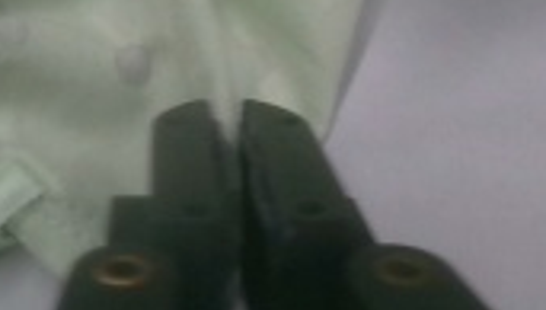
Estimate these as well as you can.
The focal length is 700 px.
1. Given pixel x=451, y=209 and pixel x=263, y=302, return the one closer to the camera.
Pixel x=263, y=302.
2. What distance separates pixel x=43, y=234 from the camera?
8.6 cm.
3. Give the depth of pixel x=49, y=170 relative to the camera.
8.9 cm.
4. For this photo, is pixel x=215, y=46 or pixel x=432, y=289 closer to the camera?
Pixel x=432, y=289.
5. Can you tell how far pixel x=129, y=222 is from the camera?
7.9 cm.
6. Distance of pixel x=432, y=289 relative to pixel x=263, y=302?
1.9 cm.
